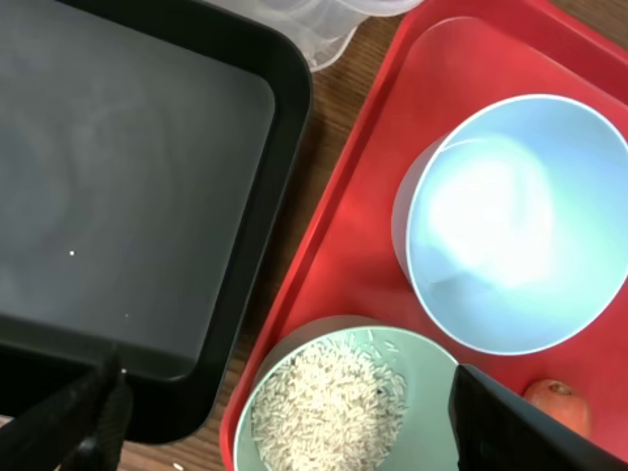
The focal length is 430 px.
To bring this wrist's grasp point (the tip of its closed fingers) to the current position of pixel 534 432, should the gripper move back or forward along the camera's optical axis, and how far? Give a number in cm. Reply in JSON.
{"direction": "back", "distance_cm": 2.9}

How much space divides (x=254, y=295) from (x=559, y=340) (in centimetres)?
15.3

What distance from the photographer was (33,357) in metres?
0.207

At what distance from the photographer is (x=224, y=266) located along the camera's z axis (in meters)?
0.221

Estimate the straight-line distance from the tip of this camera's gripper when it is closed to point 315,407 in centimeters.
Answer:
14.9

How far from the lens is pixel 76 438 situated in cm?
7.2

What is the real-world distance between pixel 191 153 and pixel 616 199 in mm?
210

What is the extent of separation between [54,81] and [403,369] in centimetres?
23.5

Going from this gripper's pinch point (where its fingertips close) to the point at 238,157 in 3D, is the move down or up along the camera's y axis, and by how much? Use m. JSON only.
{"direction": "up", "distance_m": 0.073}

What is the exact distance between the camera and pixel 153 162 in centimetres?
20.5

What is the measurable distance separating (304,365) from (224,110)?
0.139m

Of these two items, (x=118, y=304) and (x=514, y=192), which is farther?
(x=514, y=192)

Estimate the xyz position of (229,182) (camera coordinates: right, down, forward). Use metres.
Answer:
(-0.043, -0.027, 0.215)

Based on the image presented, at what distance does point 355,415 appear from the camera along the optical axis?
9.44 inches

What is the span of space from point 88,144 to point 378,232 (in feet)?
0.506

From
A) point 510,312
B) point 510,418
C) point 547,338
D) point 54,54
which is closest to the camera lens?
point 510,418

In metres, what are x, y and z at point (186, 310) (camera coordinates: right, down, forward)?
(-0.068, 0.040, 0.221)

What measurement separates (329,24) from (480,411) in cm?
18.5

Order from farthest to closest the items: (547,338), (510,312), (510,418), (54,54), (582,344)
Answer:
1. (582,344)
2. (510,312)
3. (547,338)
4. (54,54)
5. (510,418)

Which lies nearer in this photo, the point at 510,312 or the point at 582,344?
the point at 510,312

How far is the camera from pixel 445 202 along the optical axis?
23.8 cm

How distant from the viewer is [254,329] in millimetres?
230

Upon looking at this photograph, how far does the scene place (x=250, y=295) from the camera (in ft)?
0.602

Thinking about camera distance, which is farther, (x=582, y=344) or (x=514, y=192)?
(x=582, y=344)

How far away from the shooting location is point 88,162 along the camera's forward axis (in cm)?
19.9

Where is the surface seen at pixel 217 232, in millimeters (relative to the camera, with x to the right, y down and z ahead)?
(-50, -2, 217)

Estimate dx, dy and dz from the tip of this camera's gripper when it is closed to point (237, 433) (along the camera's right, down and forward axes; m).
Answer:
(-0.029, 0.056, 0.096)
